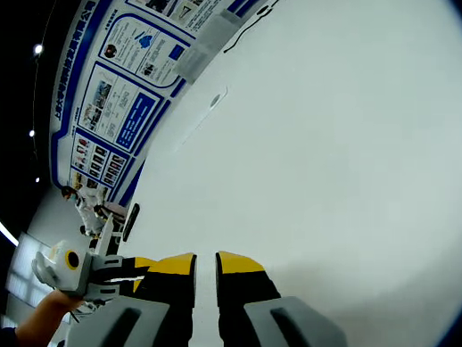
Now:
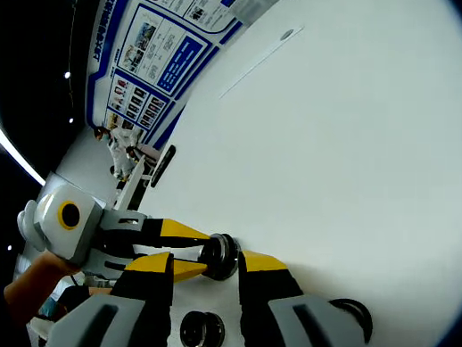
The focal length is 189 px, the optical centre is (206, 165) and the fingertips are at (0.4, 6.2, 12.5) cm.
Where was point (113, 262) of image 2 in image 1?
[107, 289]
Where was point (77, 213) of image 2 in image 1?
[77, 258]
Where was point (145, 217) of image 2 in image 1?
[123, 257]
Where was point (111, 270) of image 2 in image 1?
[107, 294]
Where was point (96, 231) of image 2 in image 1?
[90, 271]
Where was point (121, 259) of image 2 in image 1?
[112, 286]
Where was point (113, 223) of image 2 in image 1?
[101, 264]
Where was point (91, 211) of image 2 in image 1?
[85, 257]
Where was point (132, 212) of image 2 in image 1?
[113, 256]
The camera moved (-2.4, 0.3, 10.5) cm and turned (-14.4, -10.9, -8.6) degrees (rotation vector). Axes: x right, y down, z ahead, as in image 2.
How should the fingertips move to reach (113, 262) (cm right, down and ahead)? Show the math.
In image 1: (107, 289)
Lens distortion: too large to triangulate
Estimated depth ≈ 15.0 cm
Right of the camera ≈ -9.0 cm
Down from the camera ≈ 9.4 cm
Offset = (right, down, depth) - fingertips = (-9.0, 9.4, 15.0) - (0.4, 6.2, 12.5) = (-9.4, 3.2, 2.5) cm
Between the fingers? no
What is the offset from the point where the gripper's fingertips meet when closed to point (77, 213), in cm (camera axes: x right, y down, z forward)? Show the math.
In image 1: (77, 258)
Lens distortion: too large to triangulate
Estimated depth ≈ 15.0 cm
Right of the camera ≈ -12.7 cm
Down from the camera ≈ 4.7 cm
Offset = (right, down, depth) - fingertips = (-12.7, 4.7, 15.0) - (0.4, 6.2, 12.5) = (-13.1, -1.5, 2.5) cm
Between the fingers? no
